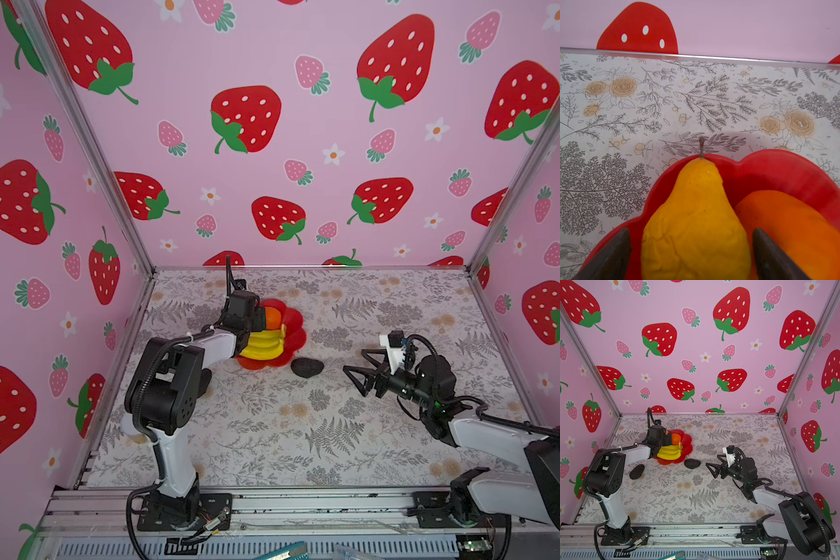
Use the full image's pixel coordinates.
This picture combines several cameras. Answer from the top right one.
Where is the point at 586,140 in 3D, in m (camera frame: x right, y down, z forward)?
(-0.146, 0.001, 0.195)

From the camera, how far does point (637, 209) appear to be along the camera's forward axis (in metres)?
0.162

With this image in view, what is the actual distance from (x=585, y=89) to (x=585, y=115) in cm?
4.7

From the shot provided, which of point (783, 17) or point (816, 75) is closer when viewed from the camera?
point (783, 17)

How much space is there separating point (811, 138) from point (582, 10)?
14.67 inches

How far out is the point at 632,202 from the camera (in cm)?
16.5

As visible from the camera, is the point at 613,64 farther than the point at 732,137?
Yes

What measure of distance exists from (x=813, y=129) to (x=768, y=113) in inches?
2.41

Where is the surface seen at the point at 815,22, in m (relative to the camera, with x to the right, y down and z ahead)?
(0.173, -0.164, 0.250)

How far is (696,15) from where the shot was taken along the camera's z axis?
24.4cm

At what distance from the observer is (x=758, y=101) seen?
23.9 centimetres

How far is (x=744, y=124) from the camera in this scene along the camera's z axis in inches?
8.59

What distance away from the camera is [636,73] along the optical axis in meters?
0.254

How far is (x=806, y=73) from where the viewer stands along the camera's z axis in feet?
0.894

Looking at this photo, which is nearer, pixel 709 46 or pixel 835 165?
pixel 835 165

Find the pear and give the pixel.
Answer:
[693, 189]

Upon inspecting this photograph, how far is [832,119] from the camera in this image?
23.0cm

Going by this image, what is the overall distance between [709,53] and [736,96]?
103 mm
